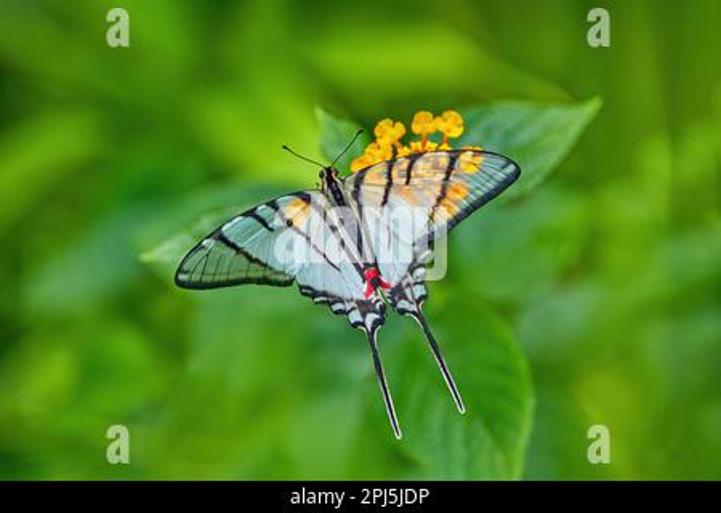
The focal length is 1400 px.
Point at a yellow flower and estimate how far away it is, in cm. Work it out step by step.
Position in the image: (422, 129)
Edge pixels: (351, 162), (479, 146)
Apparent span = √((479 − 351)² + (162 − 146)²) = 129 px
Real span ≈ 2.7 cm
Depth = focal length × real span ÷ apparent span = 1400 × 2.7 ÷ 129 = 29.3 cm
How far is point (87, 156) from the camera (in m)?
0.351
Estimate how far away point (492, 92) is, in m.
0.342
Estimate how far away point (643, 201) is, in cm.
34.4
